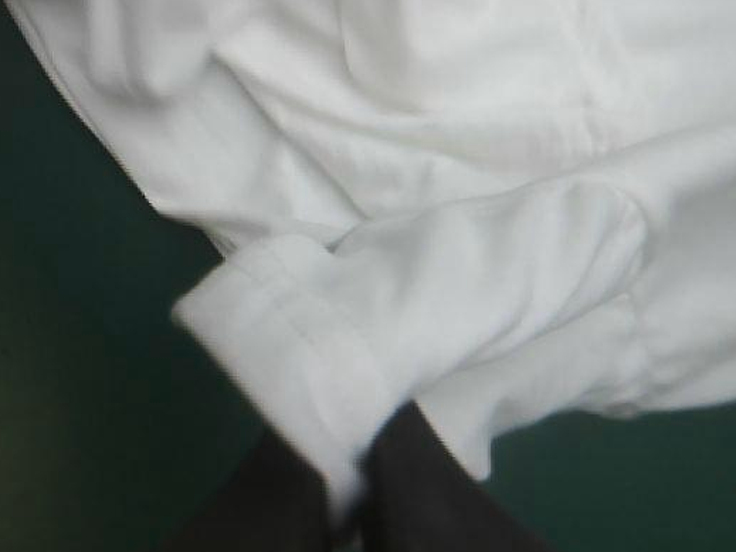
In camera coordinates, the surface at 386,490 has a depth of 8.2 cm.
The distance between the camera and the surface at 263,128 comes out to 24.8 cm.
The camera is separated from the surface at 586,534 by 28.9 cm.
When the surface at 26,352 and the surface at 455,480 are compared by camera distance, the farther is the surface at 26,352.
